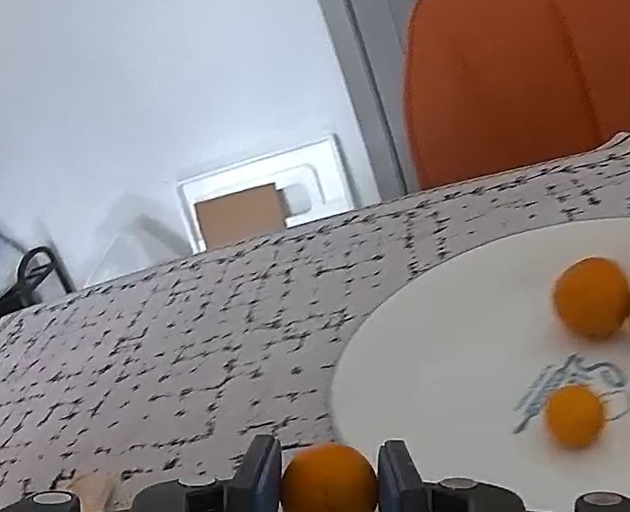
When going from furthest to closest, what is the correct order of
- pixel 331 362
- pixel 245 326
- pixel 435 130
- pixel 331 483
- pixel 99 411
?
pixel 435 130, pixel 245 326, pixel 99 411, pixel 331 362, pixel 331 483

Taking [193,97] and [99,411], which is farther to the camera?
[193,97]

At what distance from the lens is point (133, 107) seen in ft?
5.889

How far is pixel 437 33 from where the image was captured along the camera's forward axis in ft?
2.414

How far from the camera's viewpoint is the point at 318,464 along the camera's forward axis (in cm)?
12.0

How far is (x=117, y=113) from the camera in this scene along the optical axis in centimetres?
180.4

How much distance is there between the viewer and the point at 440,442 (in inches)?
10.29

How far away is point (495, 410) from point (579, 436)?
48 mm

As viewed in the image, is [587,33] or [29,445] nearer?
[29,445]

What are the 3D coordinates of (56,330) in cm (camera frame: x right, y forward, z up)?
(-22.3, 54.6, -6.2)

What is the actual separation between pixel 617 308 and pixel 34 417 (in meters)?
0.358

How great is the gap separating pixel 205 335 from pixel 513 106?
479mm

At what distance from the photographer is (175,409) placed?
0.357m

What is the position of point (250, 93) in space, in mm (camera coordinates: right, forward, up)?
(-173, 1745, 434)

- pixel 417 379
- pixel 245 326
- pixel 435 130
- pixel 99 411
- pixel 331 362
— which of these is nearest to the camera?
pixel 417 379

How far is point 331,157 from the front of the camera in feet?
5.796

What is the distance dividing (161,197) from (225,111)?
319 millimetres

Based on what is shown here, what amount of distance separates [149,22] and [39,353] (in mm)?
1390

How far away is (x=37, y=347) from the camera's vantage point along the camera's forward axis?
529mm

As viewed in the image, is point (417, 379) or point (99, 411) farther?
point (99, 411)

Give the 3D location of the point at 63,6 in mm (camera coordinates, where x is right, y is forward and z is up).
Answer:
(-705, 1691, 703)

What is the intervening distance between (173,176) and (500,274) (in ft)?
5.332

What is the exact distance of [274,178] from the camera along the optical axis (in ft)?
5.927
